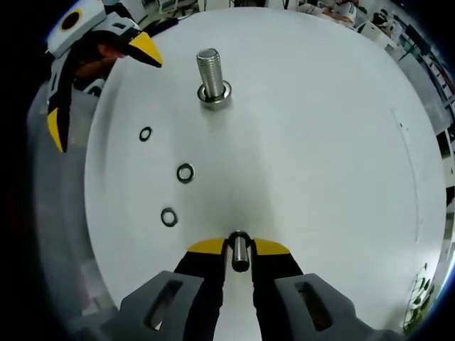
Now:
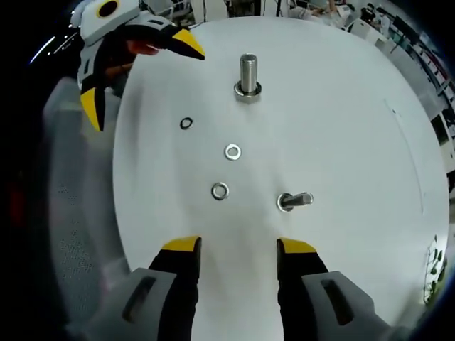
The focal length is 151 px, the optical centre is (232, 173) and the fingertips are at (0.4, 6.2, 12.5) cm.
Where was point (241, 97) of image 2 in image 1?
[205, 103]
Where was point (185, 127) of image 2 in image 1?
[143, 139]
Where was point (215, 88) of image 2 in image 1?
[182, 91]
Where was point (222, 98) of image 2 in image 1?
[187, 104]
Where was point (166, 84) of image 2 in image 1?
[137, 87]
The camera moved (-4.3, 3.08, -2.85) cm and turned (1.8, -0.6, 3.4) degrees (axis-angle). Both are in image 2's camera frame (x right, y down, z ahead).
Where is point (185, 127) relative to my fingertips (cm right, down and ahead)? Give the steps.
Match in image 1: (143, 139)
Lens distortion: too large to triangulate
Estimated depth ≈ 18.4 cm
Right of the camera ≈ -6.2 cm
Down from the camera ≈ -6.0 cm
Offset = (right, down, depth) - fingertips = (-6.2, -6.0, 18.4) - (0.4, 6.2, 12.5) = (-6.6, -12.2, 5.9) cm
Between the fingers? no
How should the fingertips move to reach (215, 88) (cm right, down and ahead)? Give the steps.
Match in image 1: (182, 91)
Lens distortion: too large to triangulate
Estimated depth ≈ 19.8 cm
Right of the camera ≈ -2.6 cm
Down from the camera ≈ -12.7 cm
Offset = (right, down, depth) - fingertips = (-2.6, -12.7, 19.8) - (0.4, 6.2, 12.5) = (-3.0, -18.9, 7.3) cm
Between the fingers? no
